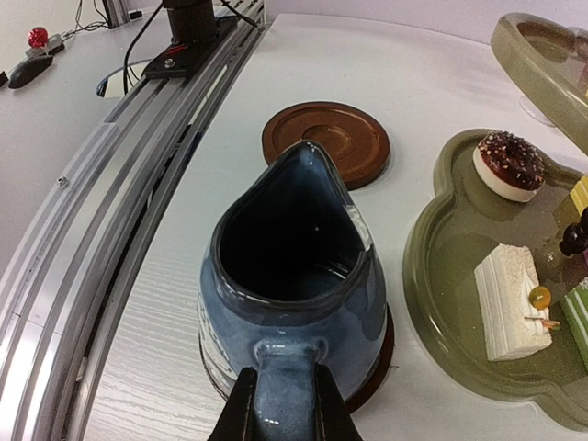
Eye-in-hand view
The distance between the lens and the spot at pixel 129,264 is 8 inches.
The camera's distance to the spot at pixel 204,163 is greater than its distance to the spot at pixel 115,240 by 2 inches.
Along the camera's viewing axis, the spot at pixel 385,231 is 8 inches out.
Seen from the camera, of the spot at pixel 476,227 and the spot at pixel 171,387 the further one is the spot at pixel 476,227.
The actual distance between the spot at pixel 171,387 and the spot at pixel 385,231 is close to 7 inches.
Relative to the camera, the spot at pixel 66,50 sits at a depth of 19 inches.
